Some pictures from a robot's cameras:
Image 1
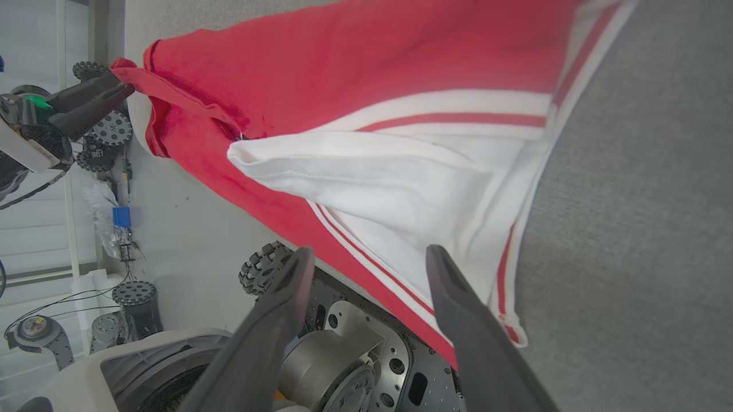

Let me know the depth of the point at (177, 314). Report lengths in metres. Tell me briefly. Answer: Close to 1.35 metres.
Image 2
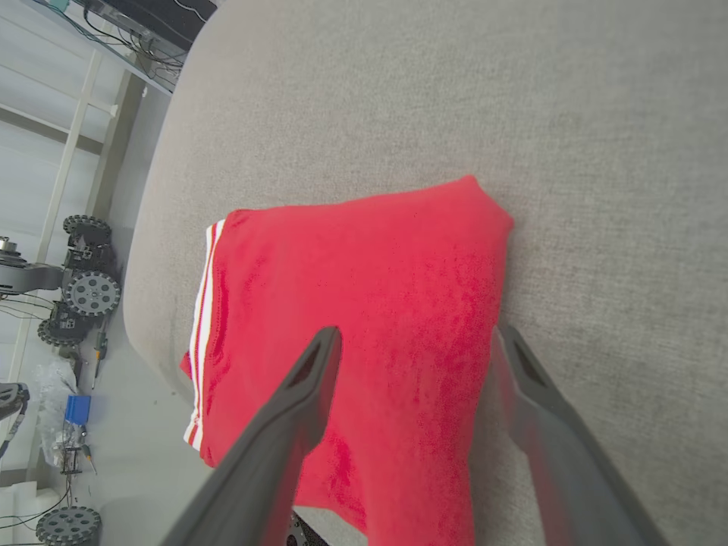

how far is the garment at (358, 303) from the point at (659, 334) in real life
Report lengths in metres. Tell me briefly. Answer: The distance is about 0.11 metres.
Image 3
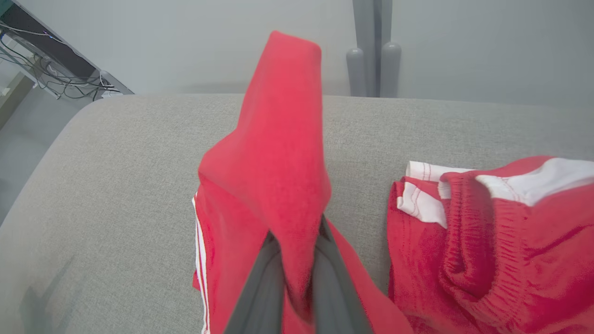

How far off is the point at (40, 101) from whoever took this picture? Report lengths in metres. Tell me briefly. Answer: Roughly 1.52 metres.
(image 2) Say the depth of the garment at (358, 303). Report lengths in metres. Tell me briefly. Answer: It's roughly 0.16 metres from the lens.
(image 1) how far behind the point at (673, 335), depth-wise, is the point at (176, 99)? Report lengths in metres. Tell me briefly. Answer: It's 0.19 metres deeper.
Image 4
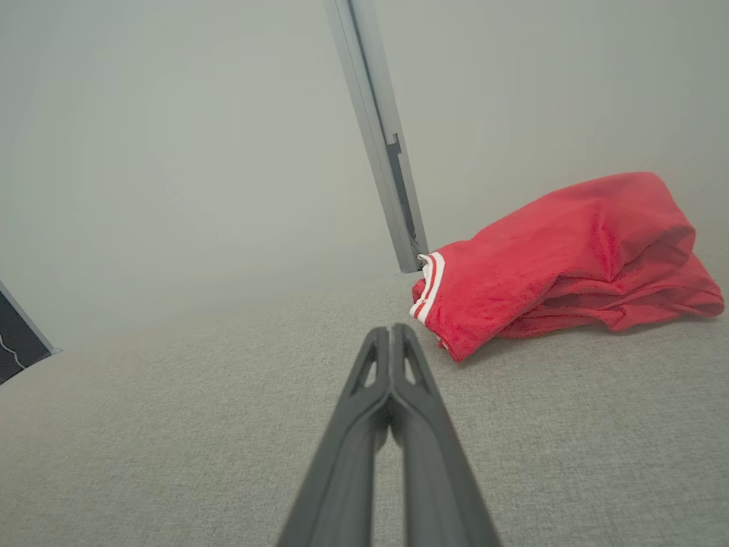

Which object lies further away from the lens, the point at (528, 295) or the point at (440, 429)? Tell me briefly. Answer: My answer is the point at (528, 295).
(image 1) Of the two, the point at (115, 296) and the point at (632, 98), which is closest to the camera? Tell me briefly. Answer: The point at (632, 98), by the look of it.
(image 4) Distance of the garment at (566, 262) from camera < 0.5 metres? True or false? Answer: true
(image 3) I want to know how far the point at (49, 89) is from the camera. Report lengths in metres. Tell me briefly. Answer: Around 1.29 metres.
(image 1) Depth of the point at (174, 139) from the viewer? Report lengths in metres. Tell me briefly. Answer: Looks like 0.30 metres.
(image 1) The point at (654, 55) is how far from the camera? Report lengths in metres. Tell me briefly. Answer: That's 0.08 metres.
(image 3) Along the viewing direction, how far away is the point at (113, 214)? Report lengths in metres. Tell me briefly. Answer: Somewhere near 0.31 metres.
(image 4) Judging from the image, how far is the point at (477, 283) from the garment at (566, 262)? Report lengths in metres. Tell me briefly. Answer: Looks like 0.06 metres.
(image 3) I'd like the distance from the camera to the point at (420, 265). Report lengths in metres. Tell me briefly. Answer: Roughly 0.17 metres from the viewpoint.
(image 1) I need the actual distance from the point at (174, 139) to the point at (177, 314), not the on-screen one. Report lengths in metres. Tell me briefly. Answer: Roughly 1.39 metres.
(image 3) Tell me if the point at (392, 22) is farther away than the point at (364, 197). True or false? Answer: true
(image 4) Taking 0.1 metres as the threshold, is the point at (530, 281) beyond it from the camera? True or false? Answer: true
